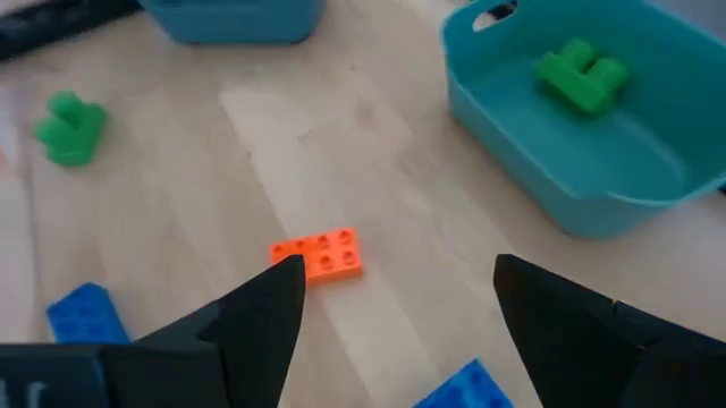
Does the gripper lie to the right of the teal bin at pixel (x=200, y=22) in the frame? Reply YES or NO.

YES.

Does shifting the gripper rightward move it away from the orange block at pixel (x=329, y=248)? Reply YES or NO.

YES.

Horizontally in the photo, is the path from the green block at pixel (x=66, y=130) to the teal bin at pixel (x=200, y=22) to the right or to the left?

Right.

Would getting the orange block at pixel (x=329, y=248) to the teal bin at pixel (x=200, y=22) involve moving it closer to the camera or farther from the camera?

Farther.

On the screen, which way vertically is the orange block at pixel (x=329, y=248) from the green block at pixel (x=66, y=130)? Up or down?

Down.

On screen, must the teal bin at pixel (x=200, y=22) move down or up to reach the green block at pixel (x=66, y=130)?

Down.

